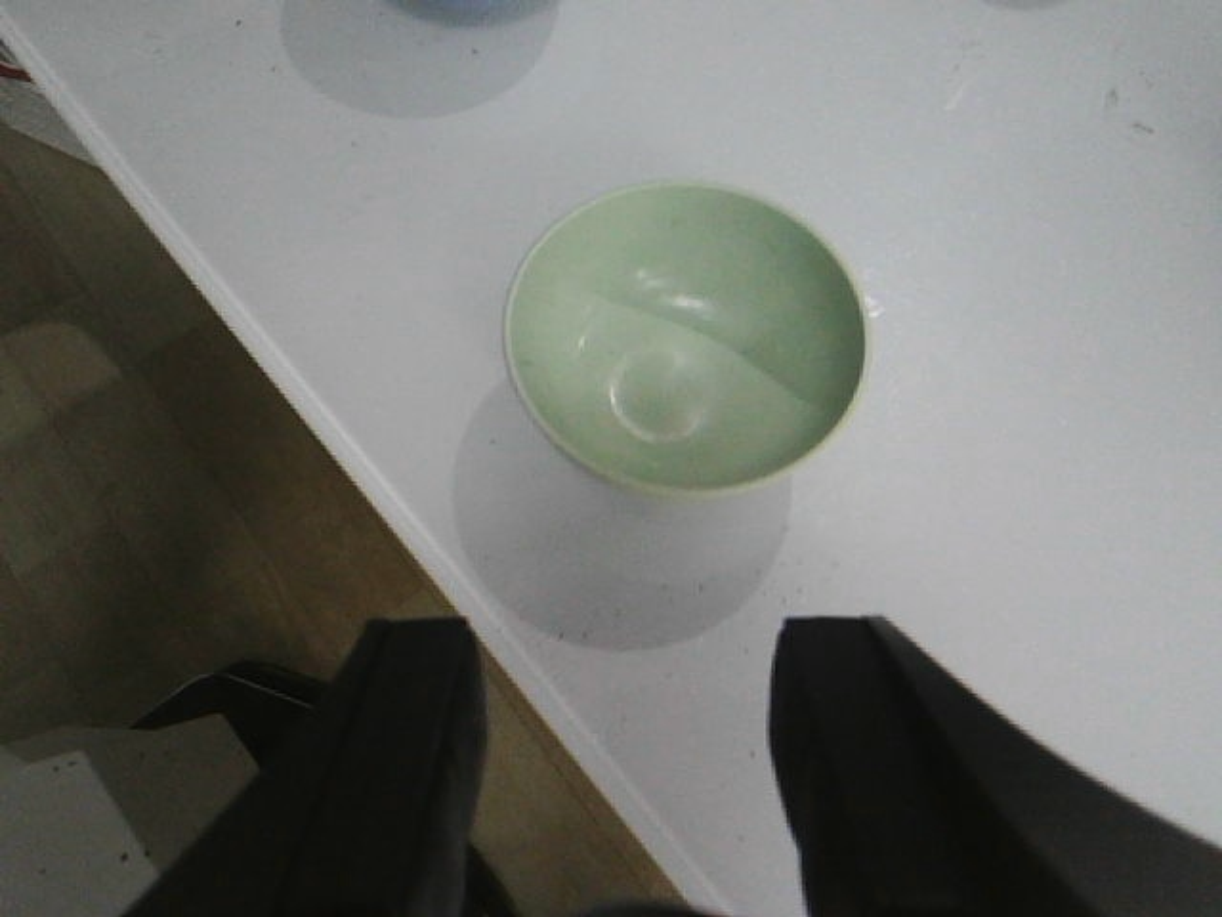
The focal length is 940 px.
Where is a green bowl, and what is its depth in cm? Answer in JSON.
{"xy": [684, 329], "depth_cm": 39.4}
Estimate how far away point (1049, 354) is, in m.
0.416
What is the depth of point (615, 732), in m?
0.347
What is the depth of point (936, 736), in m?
0.085
